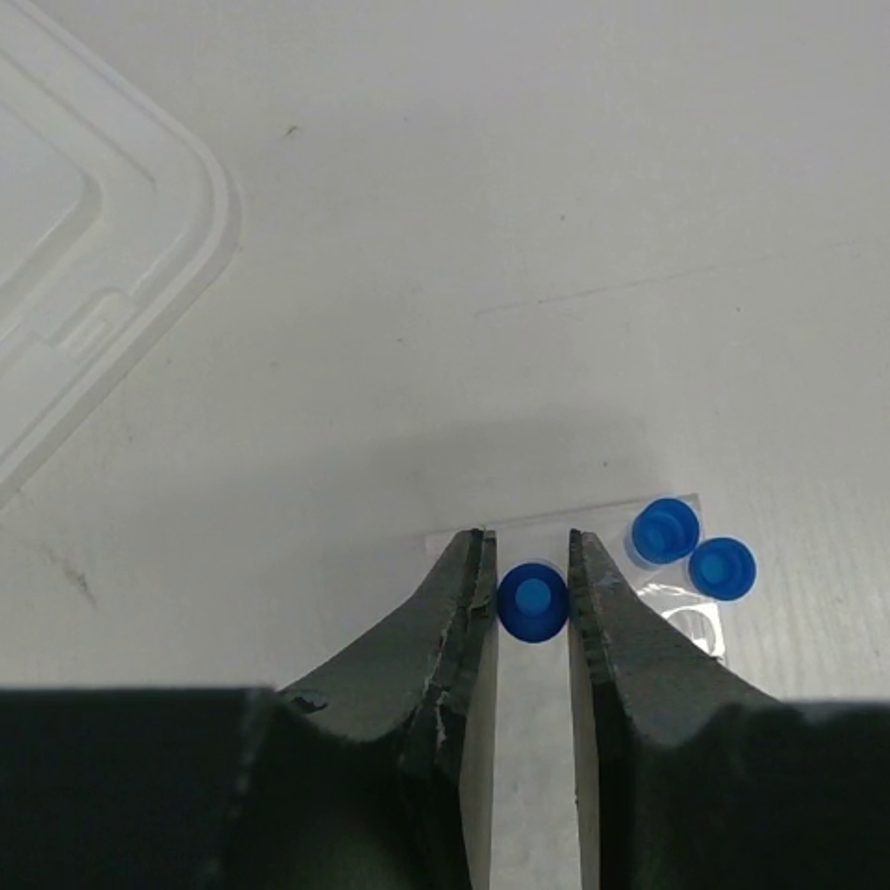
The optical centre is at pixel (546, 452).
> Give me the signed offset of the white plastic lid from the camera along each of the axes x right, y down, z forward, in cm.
(-16.7, -8.4, 26.2)
